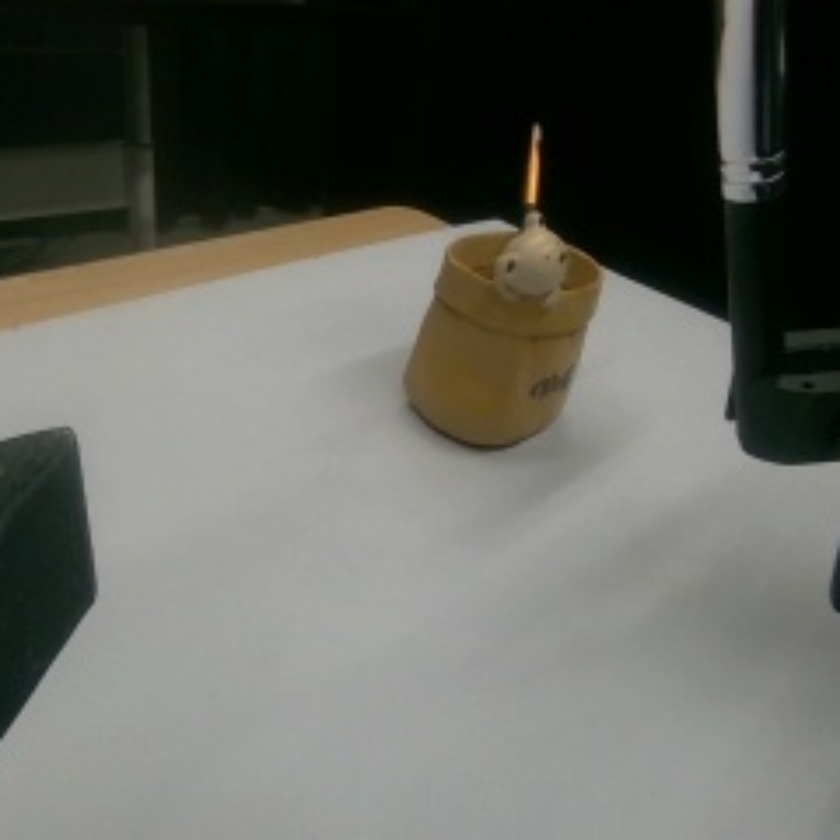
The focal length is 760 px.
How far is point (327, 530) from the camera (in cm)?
29.3
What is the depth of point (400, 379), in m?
0.393
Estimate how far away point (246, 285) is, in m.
0.466
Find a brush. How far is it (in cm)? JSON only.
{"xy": [750, 159], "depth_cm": 15.5}
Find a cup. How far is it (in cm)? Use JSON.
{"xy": [502, 351], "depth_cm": 32.2}
